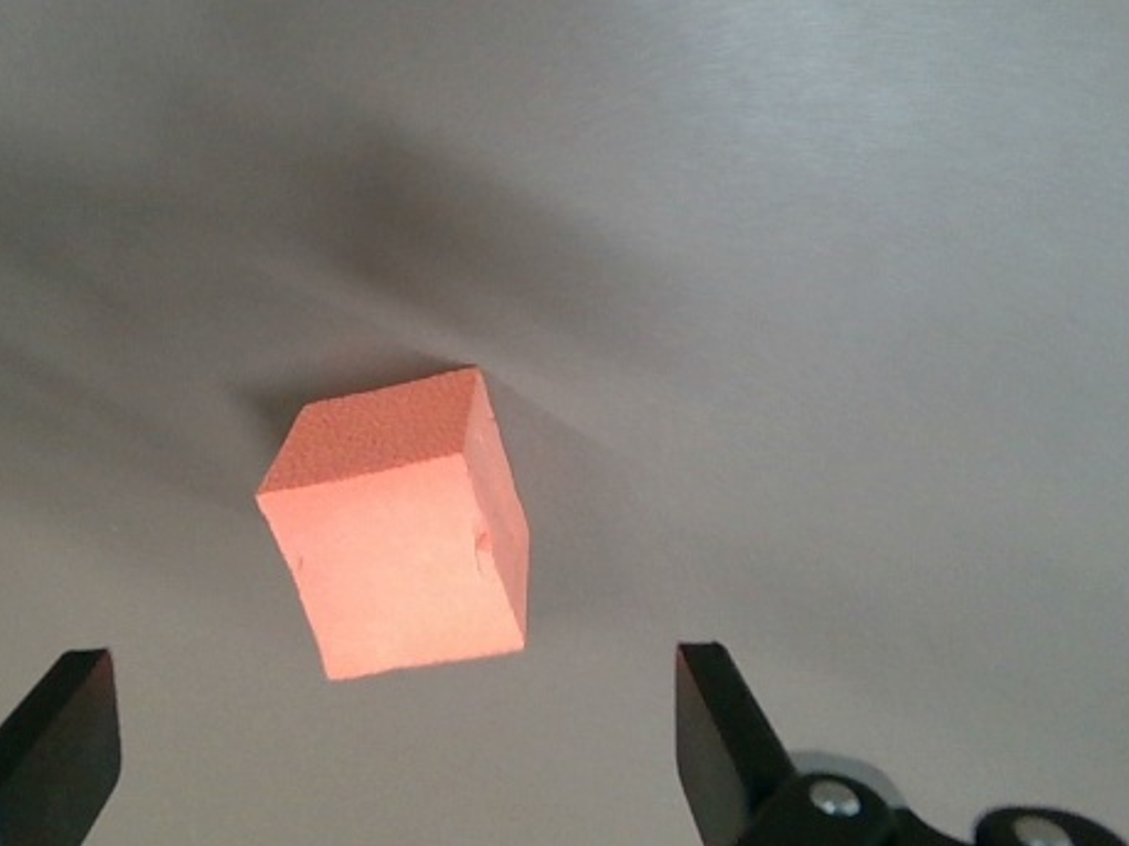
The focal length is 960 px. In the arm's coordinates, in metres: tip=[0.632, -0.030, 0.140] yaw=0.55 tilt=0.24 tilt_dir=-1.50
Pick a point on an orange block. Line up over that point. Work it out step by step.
Orange block: at (387, 498)
Spot straight below the gripper: (455, 435)
Offset right in the picture ≈ -0.016 m
Offset up in the picture ≈ -0.013 m
Picture right, in the arm's axes = (cos(yaw), sin(yaw)) = (cos(0.55), sin(0.55)) = (0.853, 0.523)
Picture up, in the arm's axes = (-sin(yaw), cos(yaw)) = (-0.523, 0.853)
Move = offset right × picture right + offset up × picture up = -0.016 × (0.853, 0.523) + (-0.013) × (-0.523, 0.853) = (-0.007, -0.019) m
New position = tip + move = (0.632, -0.030) + (-0.007, -0.019) = (0.625, -0.049) m
Length of the move = √((-0.007)² + (-0.019)²) = 0.02025 m
Already lined up (within 0.02 m)? 0.02025 ≥ 0.02, so no
